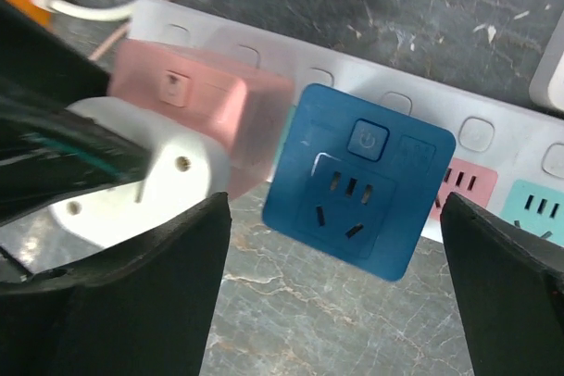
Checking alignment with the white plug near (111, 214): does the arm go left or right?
Left!
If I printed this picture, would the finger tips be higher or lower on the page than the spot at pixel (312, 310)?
Higher.
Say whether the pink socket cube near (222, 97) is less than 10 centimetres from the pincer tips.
Yep.
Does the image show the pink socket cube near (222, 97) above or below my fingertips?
Above.
